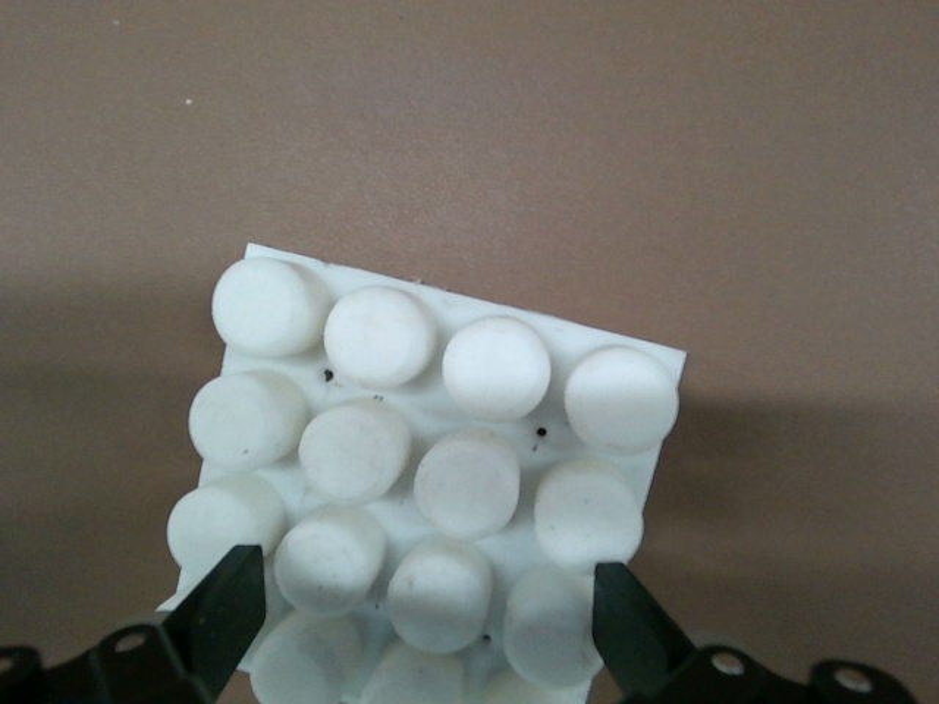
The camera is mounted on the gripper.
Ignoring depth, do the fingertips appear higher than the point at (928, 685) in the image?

Yes

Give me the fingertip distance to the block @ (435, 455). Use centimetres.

Roughly 3.8 centimetres

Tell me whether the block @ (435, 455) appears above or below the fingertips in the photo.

Above

